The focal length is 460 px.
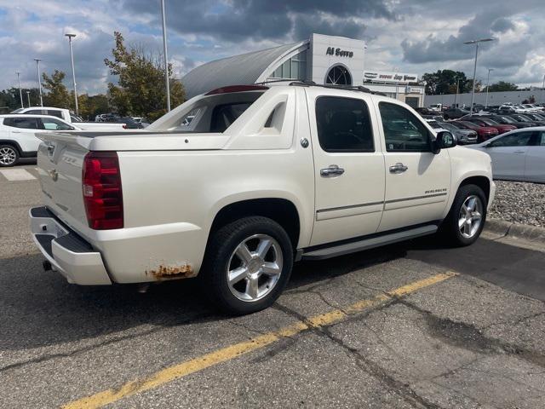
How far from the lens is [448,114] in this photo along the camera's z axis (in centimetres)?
5909

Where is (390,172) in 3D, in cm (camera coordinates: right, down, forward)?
(115, -31, 444)

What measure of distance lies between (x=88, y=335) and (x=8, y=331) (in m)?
0.61

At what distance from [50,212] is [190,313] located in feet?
5.00

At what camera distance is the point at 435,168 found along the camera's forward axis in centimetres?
494

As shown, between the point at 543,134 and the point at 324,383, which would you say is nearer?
the point at 324,383

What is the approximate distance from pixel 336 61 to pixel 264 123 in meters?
53.5

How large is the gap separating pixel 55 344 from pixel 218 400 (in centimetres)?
136

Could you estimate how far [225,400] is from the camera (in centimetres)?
262

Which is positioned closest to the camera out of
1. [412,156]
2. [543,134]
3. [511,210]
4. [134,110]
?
[412,156]

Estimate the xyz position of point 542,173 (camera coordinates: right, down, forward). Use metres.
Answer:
(6.27, -0.72, 10.60)

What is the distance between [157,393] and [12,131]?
14183 millimetres

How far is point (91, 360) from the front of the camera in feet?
9.95

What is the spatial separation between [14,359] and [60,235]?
3.06 ft

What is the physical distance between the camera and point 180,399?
262cm

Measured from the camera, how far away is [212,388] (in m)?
2.73

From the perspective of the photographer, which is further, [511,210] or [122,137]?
[511,210]

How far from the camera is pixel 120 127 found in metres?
14.5

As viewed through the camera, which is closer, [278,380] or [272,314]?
[278,380]

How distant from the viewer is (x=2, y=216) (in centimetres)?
739

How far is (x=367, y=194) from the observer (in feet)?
14.0

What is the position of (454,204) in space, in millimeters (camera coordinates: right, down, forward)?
(2128, -5, 5352)

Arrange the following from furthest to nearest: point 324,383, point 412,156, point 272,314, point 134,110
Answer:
point 134,110 → point 412,156 → point 272,314 → point 324,383
